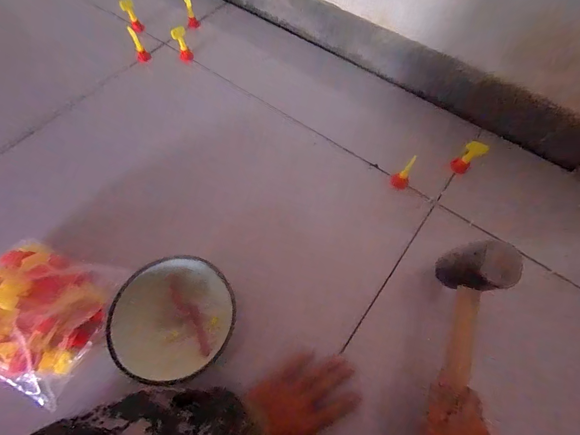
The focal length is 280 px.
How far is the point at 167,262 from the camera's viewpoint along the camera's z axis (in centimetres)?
45.1

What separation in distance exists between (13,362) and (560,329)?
0.888 metres

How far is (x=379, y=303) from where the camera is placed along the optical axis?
57.7 centimetres

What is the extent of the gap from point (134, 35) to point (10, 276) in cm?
63.7

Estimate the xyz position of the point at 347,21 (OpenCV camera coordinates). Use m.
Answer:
(0.142, -0.487, 0.699)

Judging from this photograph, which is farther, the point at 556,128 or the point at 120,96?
the point at 120,96

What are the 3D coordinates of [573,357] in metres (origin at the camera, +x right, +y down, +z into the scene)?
(0.497, 0.247, 0.496)

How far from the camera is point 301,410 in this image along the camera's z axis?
16.04 inches

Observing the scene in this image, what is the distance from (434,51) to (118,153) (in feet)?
2.939

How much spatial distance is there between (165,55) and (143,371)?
2.643 feet

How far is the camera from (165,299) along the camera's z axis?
457 millimetres

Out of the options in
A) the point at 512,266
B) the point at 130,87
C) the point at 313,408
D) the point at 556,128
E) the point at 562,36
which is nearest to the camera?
the point at 512,266

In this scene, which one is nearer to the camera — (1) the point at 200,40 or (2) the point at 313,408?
(2) the point at 313,408

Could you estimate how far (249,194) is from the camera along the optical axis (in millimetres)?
645

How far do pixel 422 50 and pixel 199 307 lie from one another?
73.6 centimetres

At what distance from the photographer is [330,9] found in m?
0.702

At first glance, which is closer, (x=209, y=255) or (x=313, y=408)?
(x=313, y=408)

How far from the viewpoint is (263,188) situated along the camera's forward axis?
655 mm

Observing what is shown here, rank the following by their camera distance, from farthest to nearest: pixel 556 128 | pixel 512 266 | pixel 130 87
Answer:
1. pixel 130 87
2. pixel 556 128
3. pixel 512 266

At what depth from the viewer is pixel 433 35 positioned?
628 millimetres

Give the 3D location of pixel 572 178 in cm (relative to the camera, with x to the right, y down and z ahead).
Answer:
(64.0, -8.8, 63.8)

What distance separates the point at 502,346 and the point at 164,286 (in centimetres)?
62.9

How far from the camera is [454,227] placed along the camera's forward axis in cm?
55.7
